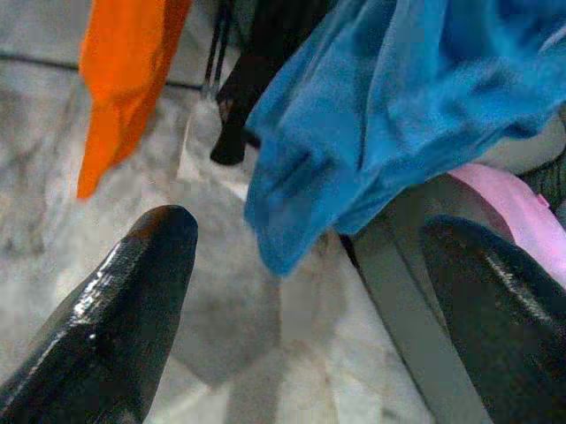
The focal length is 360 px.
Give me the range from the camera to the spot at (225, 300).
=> 810 mm
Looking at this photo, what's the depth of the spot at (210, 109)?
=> 1129 mm
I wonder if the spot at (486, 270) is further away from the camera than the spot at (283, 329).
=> no
